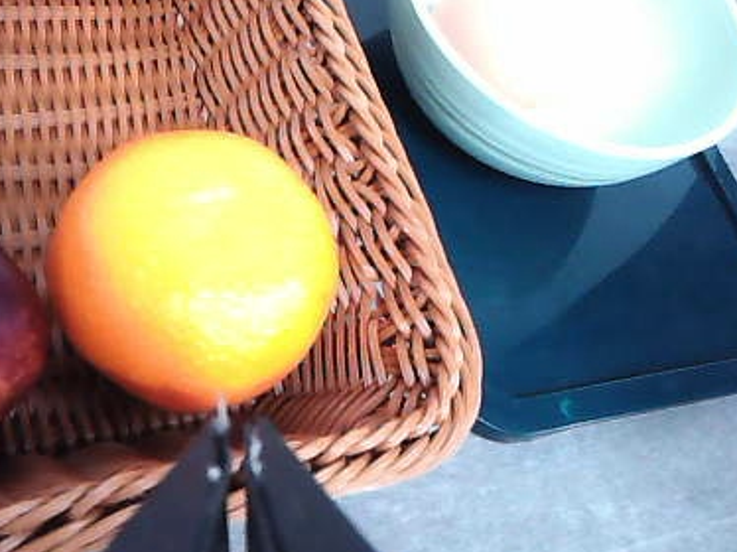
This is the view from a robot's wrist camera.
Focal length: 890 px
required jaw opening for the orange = 2.9 inches
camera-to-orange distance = 8.5 inches
